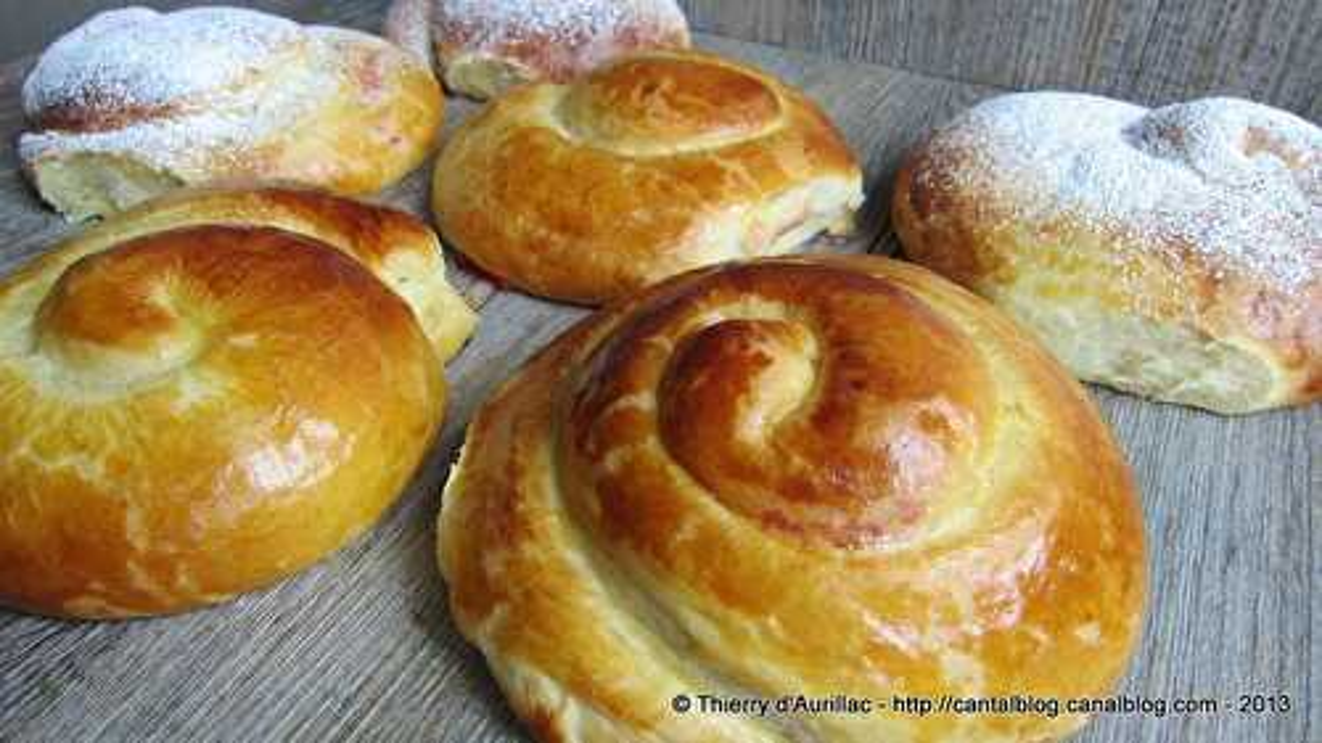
what depth is the small bread roll at (643, 175) at
(in mm) Leave out the unit. Answer: 370
what is distance of point (852, 596) to the camera
(in mm) Leave out the unit. Answer: 257
Compare point (3, 146) with point (326, 421): which one is closer to the camera? Answer: point (326, 421)
What's the distance to point (604, 241) from the camera position, in mm? Leave out the unit. Answer: 367
